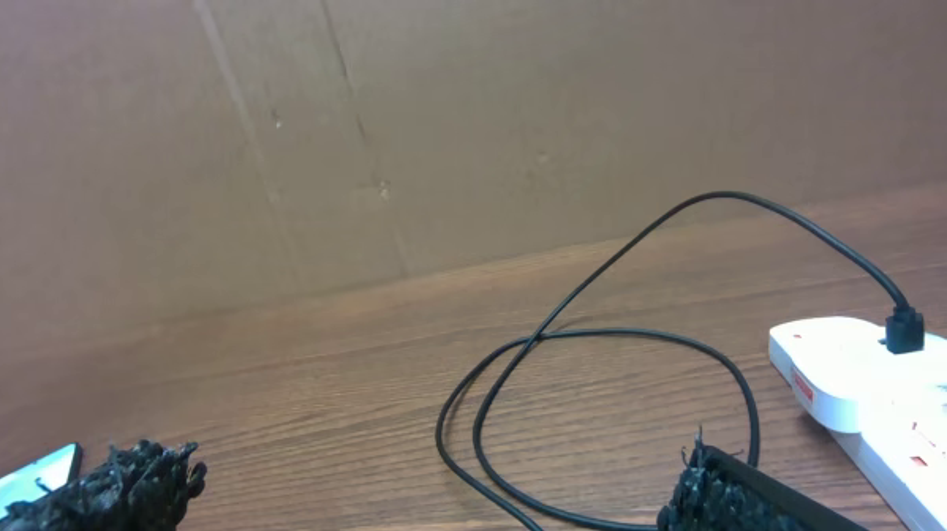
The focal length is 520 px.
(1) For alignment with the plug, is a rightward move of the end effector required? Answer in JSON.
Solution: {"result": true}
(2) Can you see if the white power strip is left of the fingertips? Answer in JSON.
Solution: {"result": false}
(3) how much further forward from fingertips to the white power strip
Measure in cm. Answer in JSON.
Solution: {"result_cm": 14.0}
